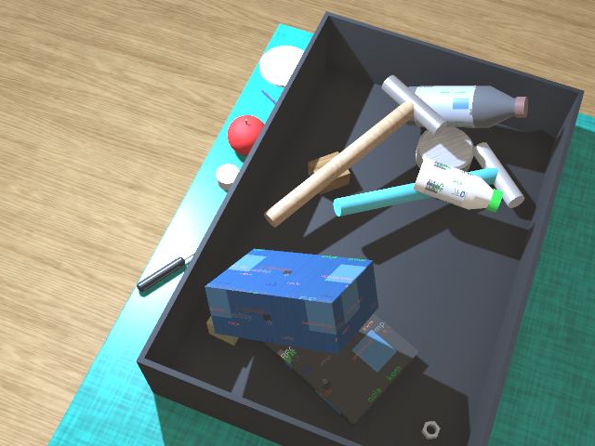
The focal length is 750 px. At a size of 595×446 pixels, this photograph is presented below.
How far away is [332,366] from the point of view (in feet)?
3.141

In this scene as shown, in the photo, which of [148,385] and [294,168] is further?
[294,168]

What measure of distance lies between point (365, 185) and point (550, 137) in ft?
1.010

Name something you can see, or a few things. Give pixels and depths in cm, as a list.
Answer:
- cap (226, 176): 110.4 cm
- bottle (470, 105): 106.4 cm
- hammer (407, 192): 104.0 cm
- can (446, 149): 110.8 cm

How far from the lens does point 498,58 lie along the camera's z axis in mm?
2356

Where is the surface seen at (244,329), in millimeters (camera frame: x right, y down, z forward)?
(-64, 128, 896)

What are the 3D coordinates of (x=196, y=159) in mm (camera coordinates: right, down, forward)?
(-289, -183, 2153)

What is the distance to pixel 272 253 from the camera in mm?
962

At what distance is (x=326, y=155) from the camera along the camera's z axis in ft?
3.631

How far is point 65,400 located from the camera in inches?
70.89

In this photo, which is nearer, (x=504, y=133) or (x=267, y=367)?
(x=267, y=367)

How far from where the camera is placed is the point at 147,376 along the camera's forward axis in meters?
0.898

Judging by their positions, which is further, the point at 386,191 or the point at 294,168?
the point at 294,168

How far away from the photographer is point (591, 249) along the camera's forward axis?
1.067 meters

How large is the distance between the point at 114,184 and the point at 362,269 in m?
1.375

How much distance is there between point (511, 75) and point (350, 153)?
0.269 m

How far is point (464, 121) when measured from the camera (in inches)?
42.52

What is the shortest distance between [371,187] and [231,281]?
310 millimetres
